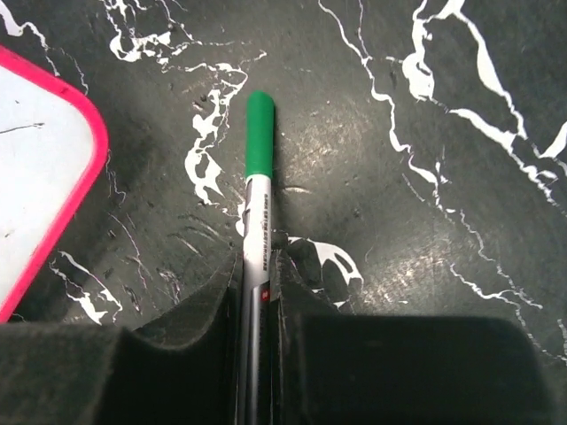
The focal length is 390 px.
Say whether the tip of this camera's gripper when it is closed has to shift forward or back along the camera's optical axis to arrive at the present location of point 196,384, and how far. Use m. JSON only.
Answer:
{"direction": "back", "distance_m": 0.095}

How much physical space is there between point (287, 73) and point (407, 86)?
53 millimetres

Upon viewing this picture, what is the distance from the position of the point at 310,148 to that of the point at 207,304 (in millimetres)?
102

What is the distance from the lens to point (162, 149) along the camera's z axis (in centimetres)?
18.4

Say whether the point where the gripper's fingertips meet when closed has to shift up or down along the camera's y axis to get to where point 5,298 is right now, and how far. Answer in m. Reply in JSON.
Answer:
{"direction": "down", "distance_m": 0.019}

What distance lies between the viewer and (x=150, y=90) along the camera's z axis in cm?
18.4

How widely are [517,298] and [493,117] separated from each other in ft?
0.260

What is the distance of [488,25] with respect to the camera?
164 mm

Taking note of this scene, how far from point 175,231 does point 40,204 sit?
58 mm

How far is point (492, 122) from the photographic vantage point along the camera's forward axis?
165 mm

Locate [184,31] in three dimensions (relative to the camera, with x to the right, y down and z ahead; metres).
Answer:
(-0.047, -0.086, 0.181)

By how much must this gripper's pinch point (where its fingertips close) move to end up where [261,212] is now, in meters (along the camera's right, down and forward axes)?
(0.001, -0.019, 0.001)

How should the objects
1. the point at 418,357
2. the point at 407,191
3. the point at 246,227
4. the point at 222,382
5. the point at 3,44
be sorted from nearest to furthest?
the point at 418,357, the point at 222,382, the point at 246,227, the point at 407,191, the point at 3,44

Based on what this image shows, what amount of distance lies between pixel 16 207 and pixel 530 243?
214 millimetres

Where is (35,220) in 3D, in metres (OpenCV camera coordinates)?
(-0.104, 0.004, 0.158)

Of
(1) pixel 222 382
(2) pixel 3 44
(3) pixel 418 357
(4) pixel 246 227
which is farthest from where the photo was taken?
(2) pixel 3 44

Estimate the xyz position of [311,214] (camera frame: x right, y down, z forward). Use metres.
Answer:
(0.013, 0.001, 0.177)

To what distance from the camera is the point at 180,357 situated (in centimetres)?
4.6

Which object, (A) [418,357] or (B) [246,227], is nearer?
(A) [418,357]

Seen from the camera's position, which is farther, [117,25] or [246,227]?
[117,25]

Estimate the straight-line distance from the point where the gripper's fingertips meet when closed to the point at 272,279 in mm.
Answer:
21

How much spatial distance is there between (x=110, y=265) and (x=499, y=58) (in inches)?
7.97

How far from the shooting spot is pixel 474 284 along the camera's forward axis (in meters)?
0.169

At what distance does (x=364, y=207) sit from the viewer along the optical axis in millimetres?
174

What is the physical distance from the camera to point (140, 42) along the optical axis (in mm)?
184

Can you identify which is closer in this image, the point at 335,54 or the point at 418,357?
the point at 418,357

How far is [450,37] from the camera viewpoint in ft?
0.545
